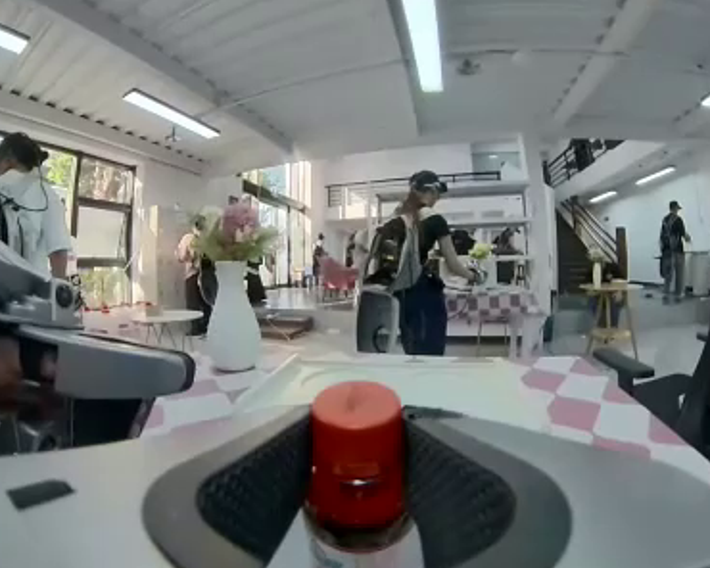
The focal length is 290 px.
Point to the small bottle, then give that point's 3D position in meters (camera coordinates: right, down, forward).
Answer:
(361, 520), at (0.003, 0.091, 0.096)

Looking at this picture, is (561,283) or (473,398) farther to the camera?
(561,283)

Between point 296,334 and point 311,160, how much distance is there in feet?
8.64

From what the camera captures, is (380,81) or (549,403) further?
(380,81)

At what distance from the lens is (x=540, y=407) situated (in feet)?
0.66

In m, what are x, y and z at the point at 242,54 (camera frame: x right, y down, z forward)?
(-1.053, -2.118, 2.116)

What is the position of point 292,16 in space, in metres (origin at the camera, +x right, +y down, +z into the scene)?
(-0.496, -2.102, 1.714)

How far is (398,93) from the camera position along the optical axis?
2.90 m

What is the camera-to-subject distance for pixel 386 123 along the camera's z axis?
12.082ft

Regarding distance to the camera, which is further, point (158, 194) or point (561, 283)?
point (561, 283)

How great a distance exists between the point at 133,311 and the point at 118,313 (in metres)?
0.21

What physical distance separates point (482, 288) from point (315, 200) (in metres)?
4.04

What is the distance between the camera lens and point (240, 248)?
0.51m

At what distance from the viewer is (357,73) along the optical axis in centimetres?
250.3

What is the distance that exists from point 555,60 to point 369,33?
188.7 centimetres

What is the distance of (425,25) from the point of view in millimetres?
1465

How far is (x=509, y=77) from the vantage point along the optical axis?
244.7 centimetres

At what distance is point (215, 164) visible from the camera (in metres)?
4.62
